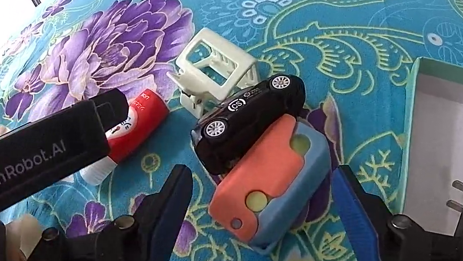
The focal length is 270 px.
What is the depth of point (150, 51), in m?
0.221
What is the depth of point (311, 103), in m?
0.172
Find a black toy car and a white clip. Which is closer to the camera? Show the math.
Black toy car: pixel (225, 132), depth ≈ 13.1 cm
White clip: pixel (228, 59), depth ≈ 16.7 cm
Compare the depths: 13.1 < 16.7
Closer: black toy car
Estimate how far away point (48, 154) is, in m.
0.073
